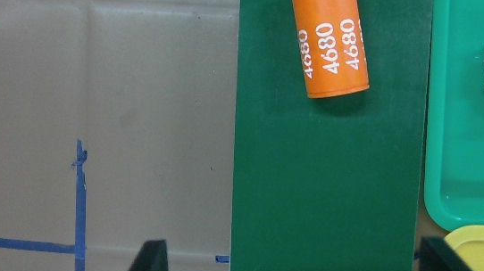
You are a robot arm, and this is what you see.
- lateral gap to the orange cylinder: 0.04 m right
